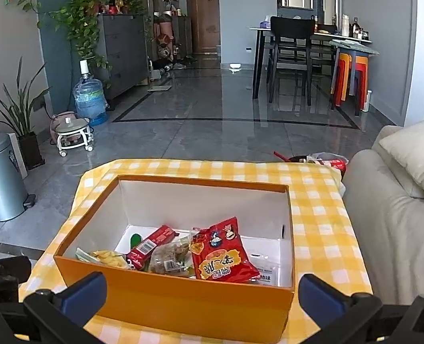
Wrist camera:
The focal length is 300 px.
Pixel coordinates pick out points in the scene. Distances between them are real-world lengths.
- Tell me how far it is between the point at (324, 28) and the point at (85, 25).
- 2.6 m
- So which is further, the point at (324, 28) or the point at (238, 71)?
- the point at (238, 71)
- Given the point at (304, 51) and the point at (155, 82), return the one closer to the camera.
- the point at (304, 51)
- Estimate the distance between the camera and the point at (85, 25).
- 2.3 m
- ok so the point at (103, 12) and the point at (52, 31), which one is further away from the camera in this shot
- the point at (103, 12)
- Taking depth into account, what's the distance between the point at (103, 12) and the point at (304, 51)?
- 2.1 m
